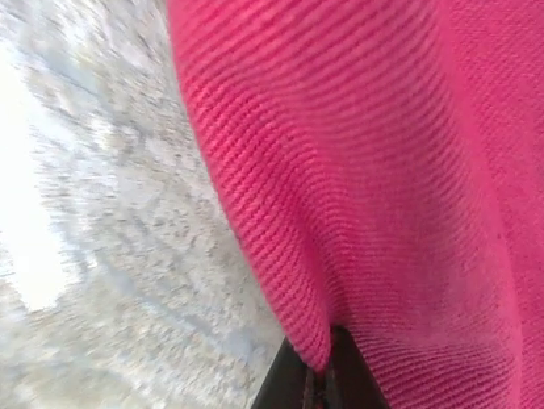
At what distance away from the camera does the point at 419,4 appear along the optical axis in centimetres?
8.1

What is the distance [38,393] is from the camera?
4.74 inches

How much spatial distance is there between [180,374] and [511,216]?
0.266ft

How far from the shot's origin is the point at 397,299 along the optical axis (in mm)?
99

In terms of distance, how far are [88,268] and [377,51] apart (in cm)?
7.2

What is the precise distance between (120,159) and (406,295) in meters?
0.061

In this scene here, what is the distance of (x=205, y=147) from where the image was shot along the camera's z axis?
0.288 feet

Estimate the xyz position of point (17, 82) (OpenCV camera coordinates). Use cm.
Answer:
(-4.6, -2.2, 9.5)

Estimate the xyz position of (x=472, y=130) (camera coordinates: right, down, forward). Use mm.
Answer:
(38, -14, 95)

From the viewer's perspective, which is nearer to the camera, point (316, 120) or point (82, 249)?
point (316, 120)

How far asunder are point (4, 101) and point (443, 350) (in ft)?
0.316

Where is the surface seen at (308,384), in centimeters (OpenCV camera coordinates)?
(0.6, 2.7, 7.9)

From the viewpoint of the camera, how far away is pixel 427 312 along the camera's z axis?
3.95 inches

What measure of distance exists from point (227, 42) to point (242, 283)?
0.176ft

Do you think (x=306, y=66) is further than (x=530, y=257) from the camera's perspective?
No

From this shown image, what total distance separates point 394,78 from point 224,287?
0.058 meters

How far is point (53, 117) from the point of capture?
0.098 metres

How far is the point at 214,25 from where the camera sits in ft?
0.267

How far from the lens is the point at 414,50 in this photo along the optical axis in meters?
0.083

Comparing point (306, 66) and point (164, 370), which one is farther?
point (164, 370)

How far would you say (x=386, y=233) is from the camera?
9.4cm
